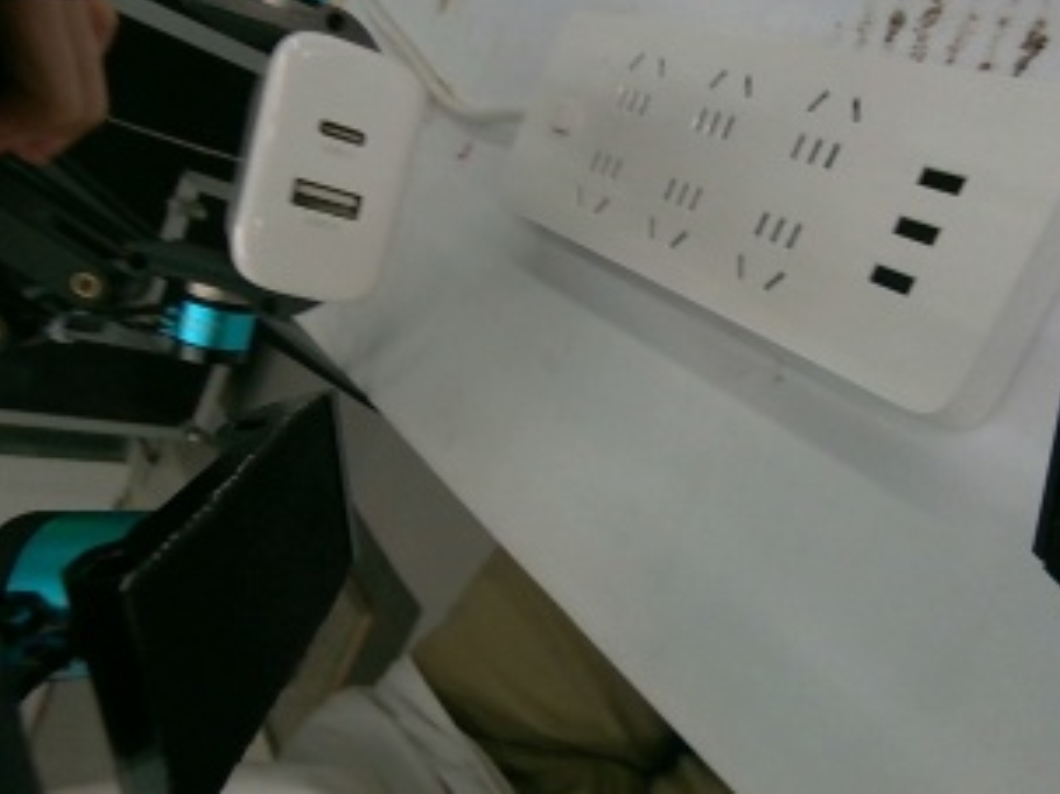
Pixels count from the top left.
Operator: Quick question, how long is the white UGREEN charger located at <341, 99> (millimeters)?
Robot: approx. 46mm
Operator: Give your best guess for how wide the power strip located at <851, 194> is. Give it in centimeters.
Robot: approx. 8.3cm
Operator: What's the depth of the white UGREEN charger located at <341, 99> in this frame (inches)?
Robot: approx. 5.4in
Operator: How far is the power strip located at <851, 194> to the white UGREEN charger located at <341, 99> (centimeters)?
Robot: approx. 13.9cm
